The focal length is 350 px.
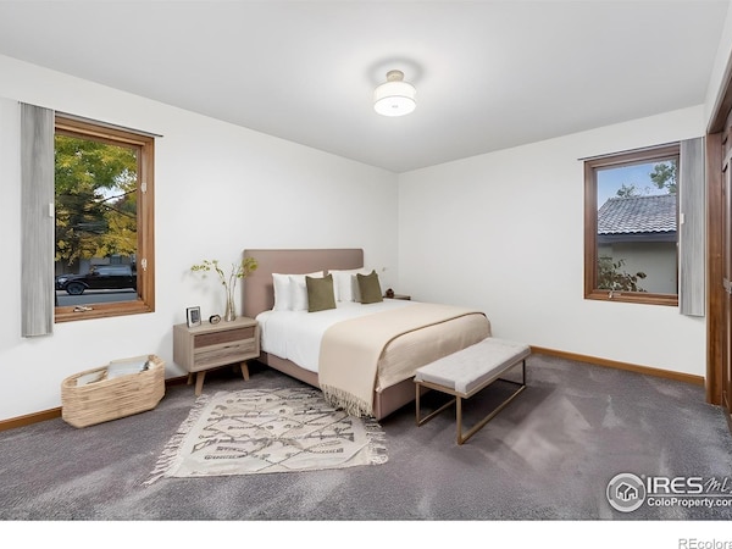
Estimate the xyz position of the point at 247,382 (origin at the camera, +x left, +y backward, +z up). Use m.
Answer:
(1.16, -3.36, -1.05)

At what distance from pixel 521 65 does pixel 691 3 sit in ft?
2.88

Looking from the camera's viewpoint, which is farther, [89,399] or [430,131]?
[430,131]

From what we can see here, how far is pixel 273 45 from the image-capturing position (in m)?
2.26

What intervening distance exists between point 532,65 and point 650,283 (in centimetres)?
266

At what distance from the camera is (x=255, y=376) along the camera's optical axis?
11.6 feet

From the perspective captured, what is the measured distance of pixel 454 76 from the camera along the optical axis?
260cm

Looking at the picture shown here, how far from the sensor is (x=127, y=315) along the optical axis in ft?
9.80

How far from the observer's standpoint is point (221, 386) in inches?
128

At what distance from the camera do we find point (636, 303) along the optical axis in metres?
3.55

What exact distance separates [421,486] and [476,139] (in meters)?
3.62

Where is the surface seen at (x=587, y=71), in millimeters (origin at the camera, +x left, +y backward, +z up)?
(-1634, -2549, 1499)

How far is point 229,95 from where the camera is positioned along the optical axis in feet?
9.77

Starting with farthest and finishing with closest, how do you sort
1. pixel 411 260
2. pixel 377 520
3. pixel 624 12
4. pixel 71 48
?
1. pixel 411 260
2. pixel 71 48
3. pixel 624 12
4. pixel 377 520

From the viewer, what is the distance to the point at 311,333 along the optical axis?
2.88 m

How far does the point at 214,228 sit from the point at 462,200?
3262mm

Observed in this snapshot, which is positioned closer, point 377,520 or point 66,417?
point 377,520

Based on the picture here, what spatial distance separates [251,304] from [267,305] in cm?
20

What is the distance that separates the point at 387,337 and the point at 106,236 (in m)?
2.58

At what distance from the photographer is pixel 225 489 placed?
178 centimetres

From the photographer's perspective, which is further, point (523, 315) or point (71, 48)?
point (523, 315)

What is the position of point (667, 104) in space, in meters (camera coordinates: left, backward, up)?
(-2.73, -3.12, 1.54)

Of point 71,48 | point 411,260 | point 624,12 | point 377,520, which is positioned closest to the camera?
point 377,520
